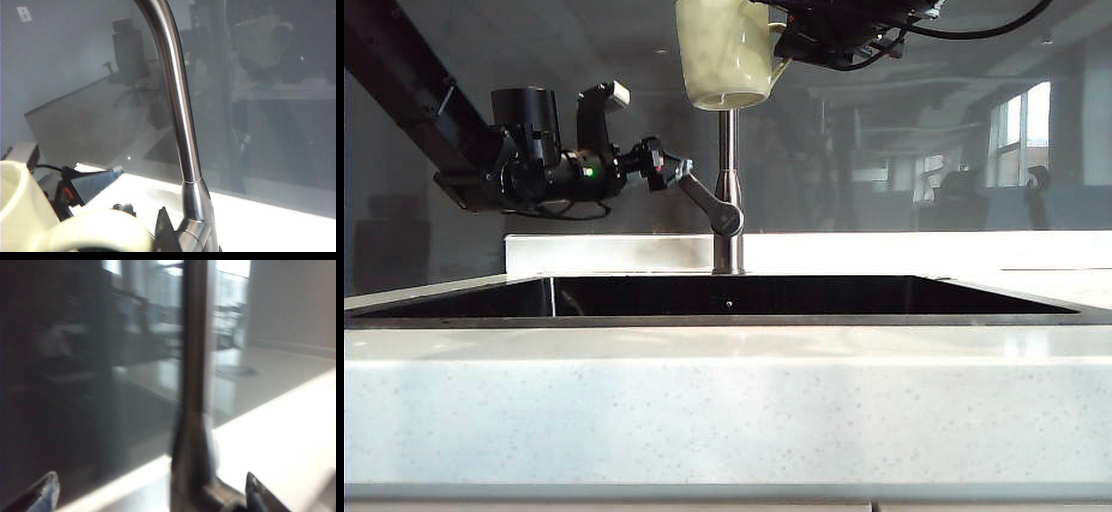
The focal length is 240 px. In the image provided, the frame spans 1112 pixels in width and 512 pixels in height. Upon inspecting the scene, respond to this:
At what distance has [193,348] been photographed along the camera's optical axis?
17.5 centimetres

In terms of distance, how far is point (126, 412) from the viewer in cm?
22.9

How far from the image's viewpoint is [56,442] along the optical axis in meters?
0.19

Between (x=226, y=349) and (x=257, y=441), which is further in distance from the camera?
(x=257, y=441)

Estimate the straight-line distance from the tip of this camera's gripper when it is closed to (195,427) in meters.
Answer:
0.09

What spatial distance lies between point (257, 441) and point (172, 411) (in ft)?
0.59

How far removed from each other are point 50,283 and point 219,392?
23.2 centimetres

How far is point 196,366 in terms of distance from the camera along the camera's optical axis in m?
0.18

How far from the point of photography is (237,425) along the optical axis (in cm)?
35.1

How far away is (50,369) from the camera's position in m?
0.18

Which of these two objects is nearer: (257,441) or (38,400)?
(38,400)

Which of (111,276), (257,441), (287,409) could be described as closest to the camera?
(111,276)

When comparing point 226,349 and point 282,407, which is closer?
point 226,349

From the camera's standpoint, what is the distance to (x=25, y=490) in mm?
184

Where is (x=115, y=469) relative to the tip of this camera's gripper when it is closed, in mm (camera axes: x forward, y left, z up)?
(140, 46, -43)

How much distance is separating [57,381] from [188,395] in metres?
0.10

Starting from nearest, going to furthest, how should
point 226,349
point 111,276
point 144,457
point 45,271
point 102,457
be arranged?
point 45,271
point 111,276
point 102,457
point 144,457
point 226,349

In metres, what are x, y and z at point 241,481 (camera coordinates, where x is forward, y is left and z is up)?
(0.312, -0.090, -0.124)

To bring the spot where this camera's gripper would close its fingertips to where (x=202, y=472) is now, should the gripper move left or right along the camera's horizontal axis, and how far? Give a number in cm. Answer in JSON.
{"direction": "right", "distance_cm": 3.3}

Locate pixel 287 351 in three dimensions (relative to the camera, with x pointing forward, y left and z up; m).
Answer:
(0.446, -0.215, 0.065)

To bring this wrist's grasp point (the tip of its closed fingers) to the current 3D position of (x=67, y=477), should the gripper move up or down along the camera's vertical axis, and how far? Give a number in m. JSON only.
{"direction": "down", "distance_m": 0.039}

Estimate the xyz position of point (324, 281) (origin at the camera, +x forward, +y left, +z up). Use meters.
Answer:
(0.505, -0.323, 0.222)

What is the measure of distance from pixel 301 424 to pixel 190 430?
0.38 m

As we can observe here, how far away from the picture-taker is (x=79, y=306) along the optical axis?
18.0 cm

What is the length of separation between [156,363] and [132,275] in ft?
0.27

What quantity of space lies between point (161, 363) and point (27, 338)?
0.12 meters

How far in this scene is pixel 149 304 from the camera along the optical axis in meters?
0.22
